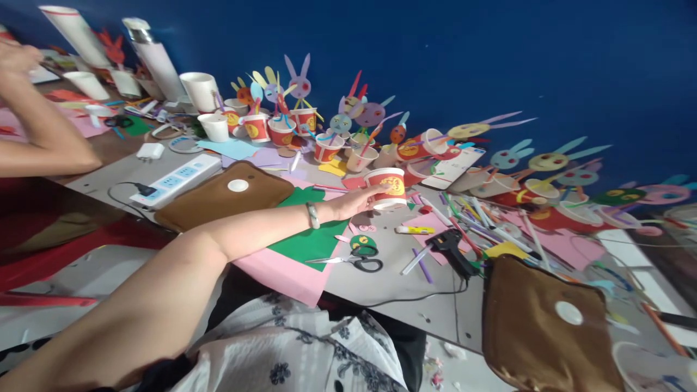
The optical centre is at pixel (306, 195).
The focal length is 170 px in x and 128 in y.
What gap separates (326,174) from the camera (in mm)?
466

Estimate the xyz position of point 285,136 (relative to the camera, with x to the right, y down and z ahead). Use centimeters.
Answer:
(-5.8, -21.5, 47.6)

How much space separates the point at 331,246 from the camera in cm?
33.6

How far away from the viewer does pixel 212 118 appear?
44.5 cm

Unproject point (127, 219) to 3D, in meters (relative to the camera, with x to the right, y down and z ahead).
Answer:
(-0.617, 0.111, 0.597)

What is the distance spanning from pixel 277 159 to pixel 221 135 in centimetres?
17.4

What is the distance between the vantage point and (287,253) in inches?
12.52

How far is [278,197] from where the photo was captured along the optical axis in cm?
38.2

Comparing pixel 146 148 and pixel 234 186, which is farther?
pixel 146 148

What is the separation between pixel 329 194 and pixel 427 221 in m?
0.24

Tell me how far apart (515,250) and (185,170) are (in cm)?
74.3

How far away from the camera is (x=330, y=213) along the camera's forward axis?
30.8 cm

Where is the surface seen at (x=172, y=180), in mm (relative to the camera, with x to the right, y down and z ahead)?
(-277, -42, 359)

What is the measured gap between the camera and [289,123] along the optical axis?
1.503 ft

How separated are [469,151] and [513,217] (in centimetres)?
26.8

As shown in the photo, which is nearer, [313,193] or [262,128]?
[313,193]

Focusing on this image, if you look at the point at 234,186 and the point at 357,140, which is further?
the point at 357,140

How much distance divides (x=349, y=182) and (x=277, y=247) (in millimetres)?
281

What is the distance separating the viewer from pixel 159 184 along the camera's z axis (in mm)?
350

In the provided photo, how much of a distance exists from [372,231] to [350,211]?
102mm

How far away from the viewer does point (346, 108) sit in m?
0.40
